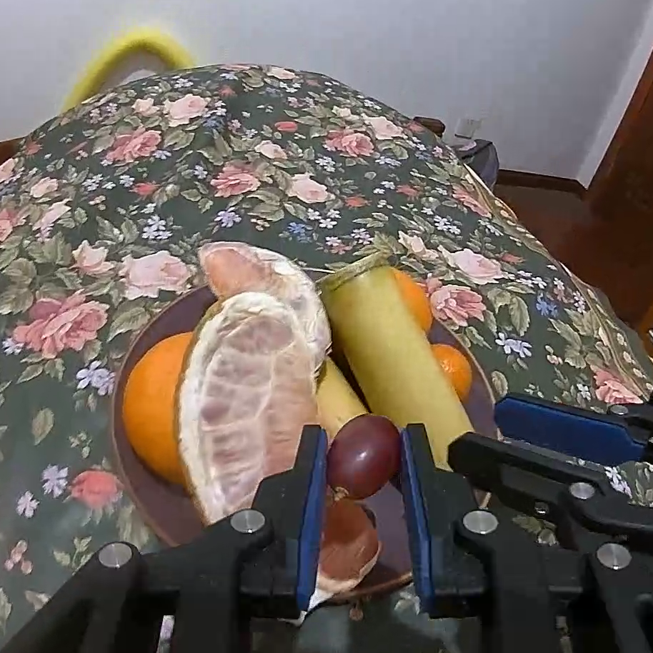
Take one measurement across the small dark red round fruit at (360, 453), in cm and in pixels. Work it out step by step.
True size ≈ 1.9 cm
Edge pixels: (339, 432), (388, 481)
Size in the image = √((388 − 339)² + (481 − 432)²) = 69 px
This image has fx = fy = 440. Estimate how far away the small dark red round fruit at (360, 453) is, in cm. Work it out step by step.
Depth = focal length × true size ÷ size in the image = 440 × 1.9 ÷ 69 = 12.1 cm
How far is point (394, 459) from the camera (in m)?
0.116
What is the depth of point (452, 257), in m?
0.373
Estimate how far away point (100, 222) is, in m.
0.293
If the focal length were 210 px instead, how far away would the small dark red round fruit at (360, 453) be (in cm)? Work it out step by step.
Depth = focal length × true size ÷ size in the image = 210 × 1.9 ÷ 69 = 5.8 cm
